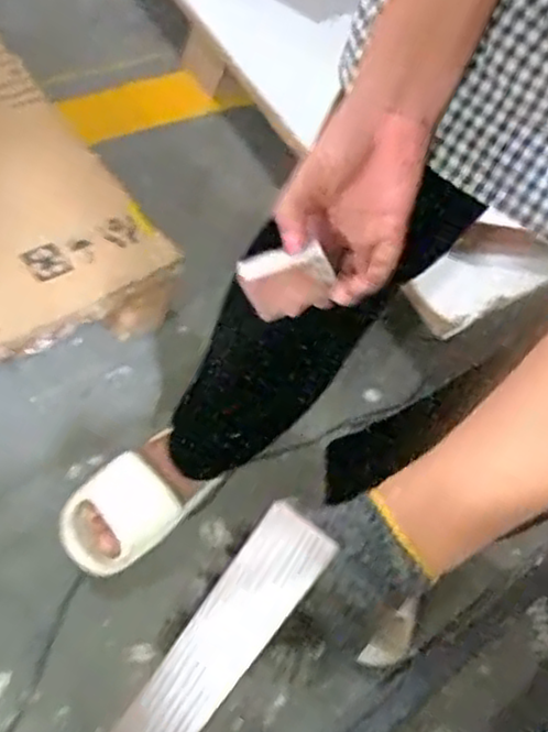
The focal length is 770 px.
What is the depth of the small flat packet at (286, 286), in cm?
52.5
